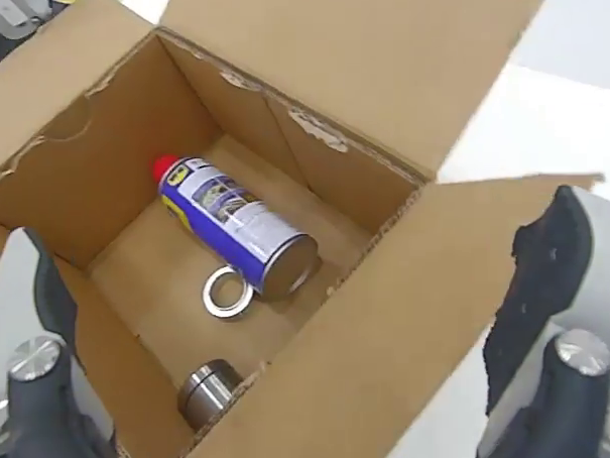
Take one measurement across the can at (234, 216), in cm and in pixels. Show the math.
True size ≈ 5.9 cm
Endpoints: (207, 245), (254, 196)
Size in pixels = sqrt((254 - 207)^2 + (245 - 196)^2) = 68 px
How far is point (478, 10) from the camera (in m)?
0.278
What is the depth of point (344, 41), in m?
0.324
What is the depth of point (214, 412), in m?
0.363
